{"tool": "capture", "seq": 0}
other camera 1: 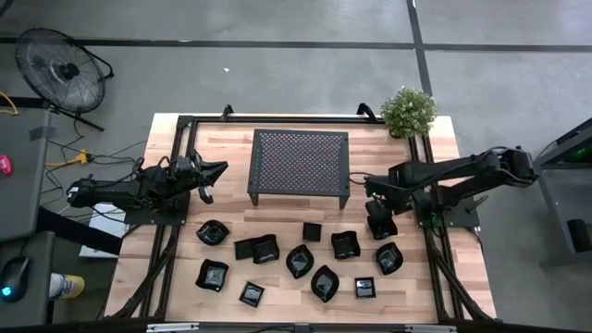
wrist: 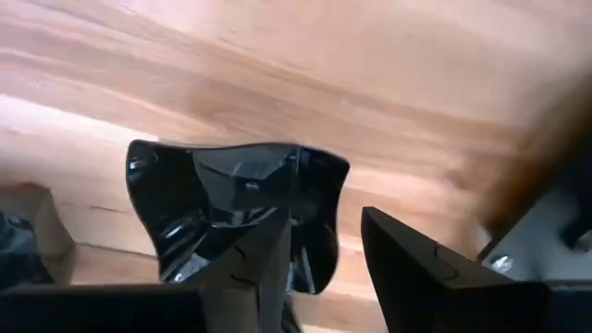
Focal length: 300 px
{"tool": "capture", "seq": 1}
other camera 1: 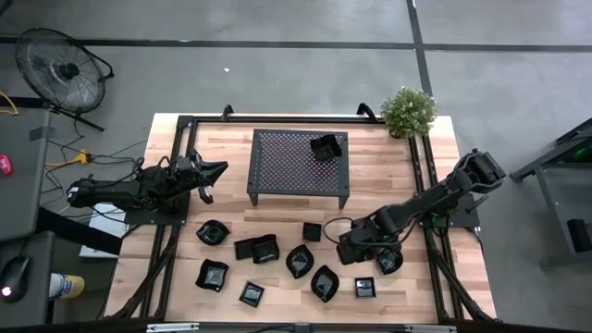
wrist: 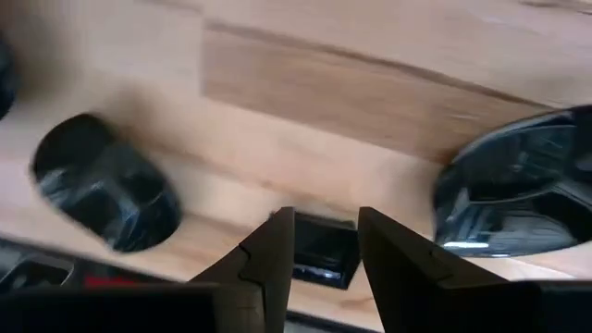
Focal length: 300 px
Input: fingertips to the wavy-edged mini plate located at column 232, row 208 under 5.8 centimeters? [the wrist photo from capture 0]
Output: No.
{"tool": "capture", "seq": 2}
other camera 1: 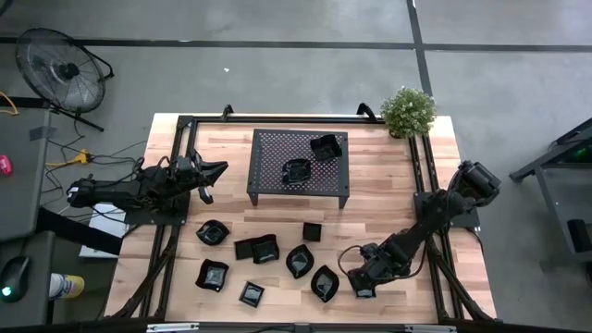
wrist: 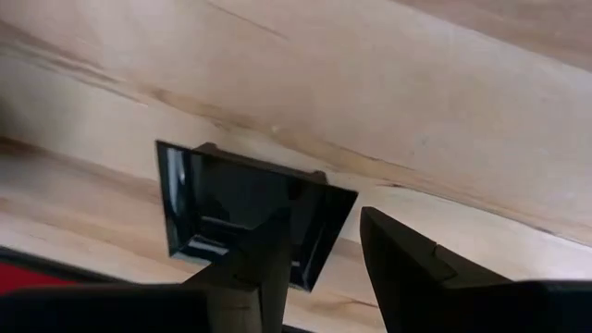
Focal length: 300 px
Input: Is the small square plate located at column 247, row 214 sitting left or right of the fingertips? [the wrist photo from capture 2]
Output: That's left.
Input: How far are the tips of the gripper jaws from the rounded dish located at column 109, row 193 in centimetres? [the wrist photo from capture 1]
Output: It measures 13.6 centimeters.
